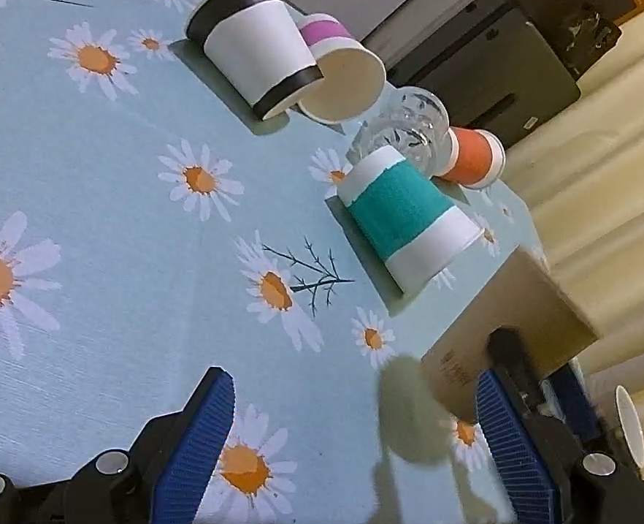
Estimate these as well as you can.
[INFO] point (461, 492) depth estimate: 265 mm
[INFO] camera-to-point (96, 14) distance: 248 mm
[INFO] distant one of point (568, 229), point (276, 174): point (568, 229)
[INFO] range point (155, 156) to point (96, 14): 128 mm
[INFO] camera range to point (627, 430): 407 mm
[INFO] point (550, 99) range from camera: 1193 mm
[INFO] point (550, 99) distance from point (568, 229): 410 mm
